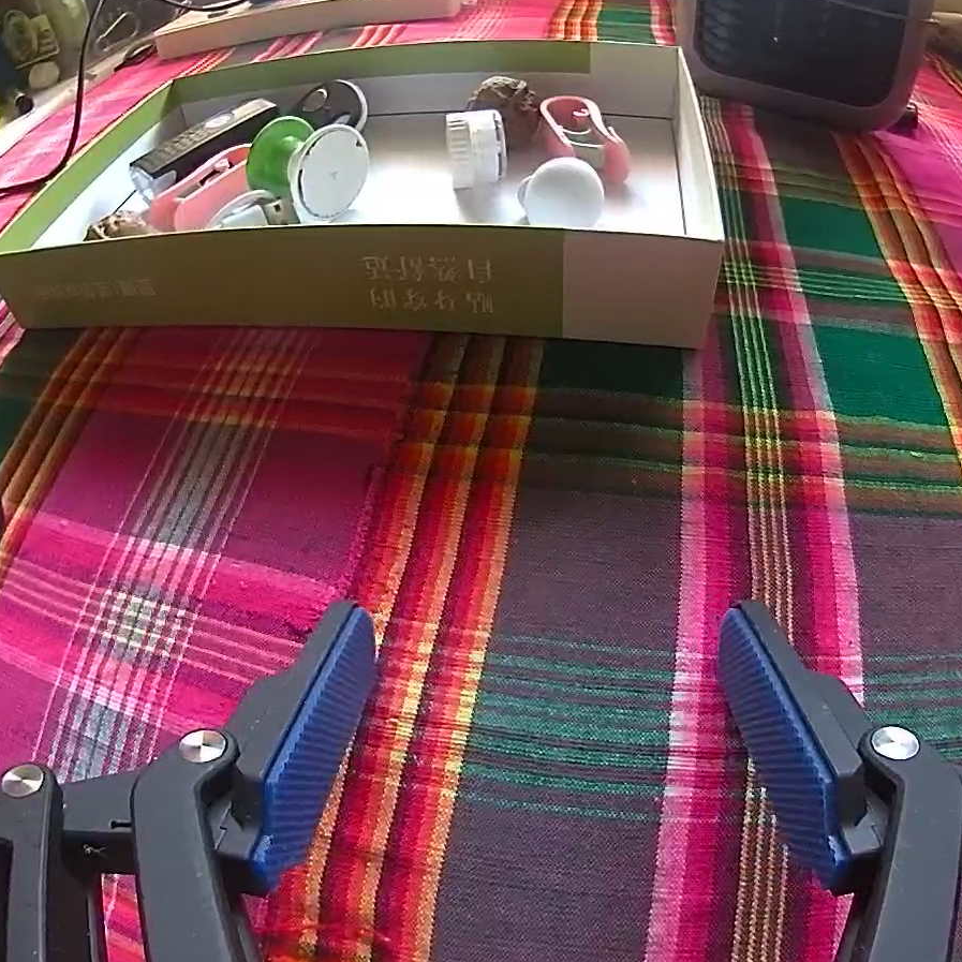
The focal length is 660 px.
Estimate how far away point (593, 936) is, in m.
0.088
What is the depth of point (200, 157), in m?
0.221
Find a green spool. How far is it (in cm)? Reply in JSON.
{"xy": [300, 158], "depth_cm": 18.6}
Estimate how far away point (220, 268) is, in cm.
16.2
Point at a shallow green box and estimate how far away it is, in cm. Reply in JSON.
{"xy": [354, 286], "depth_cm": 16.4}
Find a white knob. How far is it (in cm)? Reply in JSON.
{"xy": [563, 190], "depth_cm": 18.4}
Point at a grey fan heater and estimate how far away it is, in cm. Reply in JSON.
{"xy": [810, 8], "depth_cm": 22.0}
